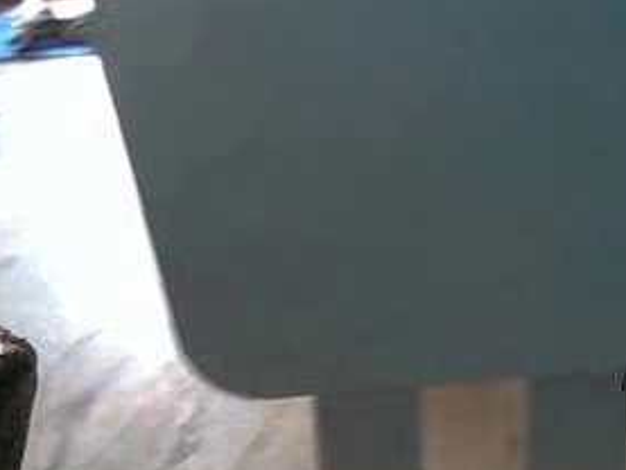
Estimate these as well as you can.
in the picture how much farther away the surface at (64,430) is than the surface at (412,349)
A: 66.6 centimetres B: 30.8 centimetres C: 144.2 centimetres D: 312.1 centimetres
A: 66.6 centimetres
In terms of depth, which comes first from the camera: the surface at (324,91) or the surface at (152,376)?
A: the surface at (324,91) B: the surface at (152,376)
A: the surface at (324,91)
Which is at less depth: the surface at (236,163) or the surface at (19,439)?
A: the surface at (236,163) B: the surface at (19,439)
B: the surface at (19,439)
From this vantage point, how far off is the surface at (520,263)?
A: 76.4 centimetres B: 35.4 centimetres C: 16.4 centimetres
B: 35.4 centimetres
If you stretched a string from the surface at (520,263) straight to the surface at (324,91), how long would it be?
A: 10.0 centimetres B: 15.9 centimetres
A: 10.0 centimetres
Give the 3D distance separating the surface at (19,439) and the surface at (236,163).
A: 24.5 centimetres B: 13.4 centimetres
A: 24.5 centimetres
